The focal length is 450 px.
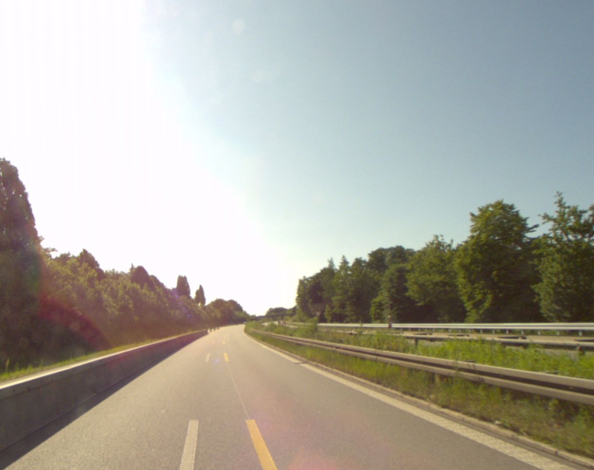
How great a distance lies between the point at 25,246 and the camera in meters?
37.4

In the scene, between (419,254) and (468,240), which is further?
(419,254)

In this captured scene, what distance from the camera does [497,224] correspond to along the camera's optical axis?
3576 centimetres

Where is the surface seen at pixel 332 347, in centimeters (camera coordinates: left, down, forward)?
(-122, 408, 1639)

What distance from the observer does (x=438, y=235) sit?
47.9 m

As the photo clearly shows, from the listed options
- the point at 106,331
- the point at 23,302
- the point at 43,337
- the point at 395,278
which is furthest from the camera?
the point at 395,278

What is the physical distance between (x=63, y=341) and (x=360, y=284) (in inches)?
1895

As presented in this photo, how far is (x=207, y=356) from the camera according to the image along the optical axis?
22.0m

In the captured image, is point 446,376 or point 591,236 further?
point 591,236

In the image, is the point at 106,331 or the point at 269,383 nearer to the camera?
the point at 269,383

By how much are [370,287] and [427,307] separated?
21.2 metres

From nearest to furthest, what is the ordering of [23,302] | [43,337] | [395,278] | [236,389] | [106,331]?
[236,389] < [23,302] < [43,337] < [106,331] < [395,278]

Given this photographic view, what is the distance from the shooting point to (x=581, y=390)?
6431 millimetres

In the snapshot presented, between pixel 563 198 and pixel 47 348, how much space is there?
32.7 meters

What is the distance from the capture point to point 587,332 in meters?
28.2

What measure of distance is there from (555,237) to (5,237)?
130 ft

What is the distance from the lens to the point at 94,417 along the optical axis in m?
7.23

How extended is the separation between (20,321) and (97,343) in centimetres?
1692

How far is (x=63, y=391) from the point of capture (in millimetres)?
7266

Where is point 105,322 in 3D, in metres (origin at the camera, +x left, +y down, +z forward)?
(19.90, 8.84, 43.26)

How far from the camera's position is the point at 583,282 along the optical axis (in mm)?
28348

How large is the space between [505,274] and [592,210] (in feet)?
21.1

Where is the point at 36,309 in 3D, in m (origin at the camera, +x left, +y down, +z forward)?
(16.87, 4.55, 26.16)
